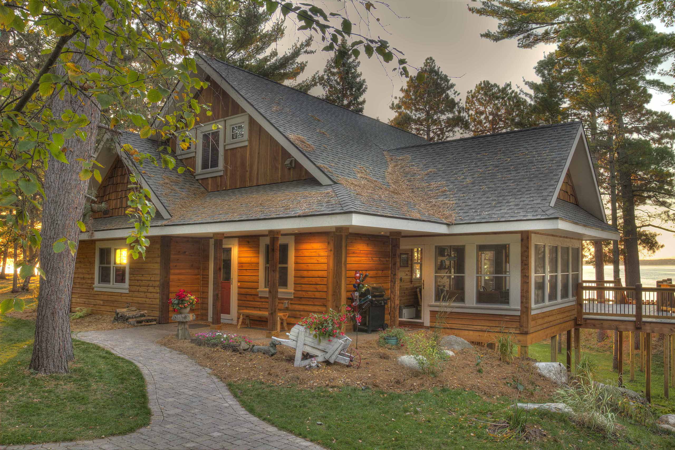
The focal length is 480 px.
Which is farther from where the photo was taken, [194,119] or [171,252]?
[171,252]

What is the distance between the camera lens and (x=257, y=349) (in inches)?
361

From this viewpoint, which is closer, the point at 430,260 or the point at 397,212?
the point at 397,212

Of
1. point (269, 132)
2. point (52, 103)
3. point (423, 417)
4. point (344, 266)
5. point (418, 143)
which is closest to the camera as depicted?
point (423, 417)

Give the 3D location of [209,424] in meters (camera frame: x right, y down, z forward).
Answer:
(-1.56, 2.42, 5.85)

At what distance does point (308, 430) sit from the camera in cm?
574

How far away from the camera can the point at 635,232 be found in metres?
20.0

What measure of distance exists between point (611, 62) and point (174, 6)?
1826 cm

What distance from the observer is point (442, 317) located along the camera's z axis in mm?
12008

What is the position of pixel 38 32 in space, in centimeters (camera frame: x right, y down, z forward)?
(-583, -376, 938)

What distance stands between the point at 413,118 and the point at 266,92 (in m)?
20.4

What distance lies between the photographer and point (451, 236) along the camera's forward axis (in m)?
12.2

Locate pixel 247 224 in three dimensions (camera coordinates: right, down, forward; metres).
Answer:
(-1.95, -0.01, 10.45)

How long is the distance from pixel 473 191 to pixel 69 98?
9191mm

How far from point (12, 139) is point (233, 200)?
29.7 feet

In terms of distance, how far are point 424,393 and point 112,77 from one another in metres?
6.03

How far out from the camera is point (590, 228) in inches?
480

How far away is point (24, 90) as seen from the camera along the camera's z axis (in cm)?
380

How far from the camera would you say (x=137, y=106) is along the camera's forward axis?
16.9 metres

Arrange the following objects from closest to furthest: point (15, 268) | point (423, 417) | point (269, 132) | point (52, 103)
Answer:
point (15, 268)
point (423, 417)
point (52, 103)
point (269, 132)

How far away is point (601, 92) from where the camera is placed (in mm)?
18000

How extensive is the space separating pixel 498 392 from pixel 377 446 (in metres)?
3.04

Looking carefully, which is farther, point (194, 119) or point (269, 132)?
point (269, 132)
